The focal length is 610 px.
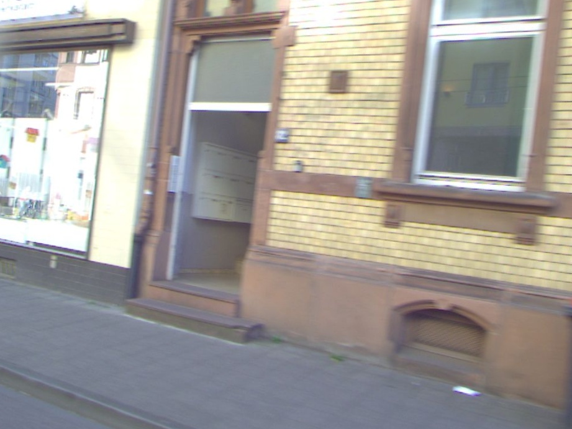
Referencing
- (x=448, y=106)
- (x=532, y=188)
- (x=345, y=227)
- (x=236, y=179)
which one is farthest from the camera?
(x=448, y=106)

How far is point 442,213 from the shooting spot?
19.3 ft

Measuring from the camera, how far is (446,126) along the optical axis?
398 inches

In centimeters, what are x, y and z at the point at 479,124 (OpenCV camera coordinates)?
(334, -149, 1083)

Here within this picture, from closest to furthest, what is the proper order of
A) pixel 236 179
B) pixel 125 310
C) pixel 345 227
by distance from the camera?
pixel 345 227, pixel 125 310, pixel 236 179

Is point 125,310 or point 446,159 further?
point 446,159

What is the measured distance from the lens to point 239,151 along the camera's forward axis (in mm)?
9459

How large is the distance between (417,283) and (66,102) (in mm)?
10694

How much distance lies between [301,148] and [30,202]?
15.5 ft

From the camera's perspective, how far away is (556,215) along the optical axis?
5.42m

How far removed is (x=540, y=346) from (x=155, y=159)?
4.72m

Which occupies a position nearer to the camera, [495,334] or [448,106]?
[495,334]

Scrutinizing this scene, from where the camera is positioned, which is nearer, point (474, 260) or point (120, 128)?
point (474, 260)

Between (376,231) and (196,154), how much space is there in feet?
11.4

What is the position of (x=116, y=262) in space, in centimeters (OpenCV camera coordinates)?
(-214, 58, 759)

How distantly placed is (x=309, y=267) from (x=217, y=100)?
2.39m

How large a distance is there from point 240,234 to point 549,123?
5257mm

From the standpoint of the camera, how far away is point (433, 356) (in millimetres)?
5943

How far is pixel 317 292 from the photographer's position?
249 inches

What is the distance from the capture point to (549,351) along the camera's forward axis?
5.30 meters

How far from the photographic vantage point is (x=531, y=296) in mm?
5441

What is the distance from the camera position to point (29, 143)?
9018 mm

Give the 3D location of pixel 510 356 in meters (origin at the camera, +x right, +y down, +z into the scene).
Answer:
(1.95, 1.20, 5.44)
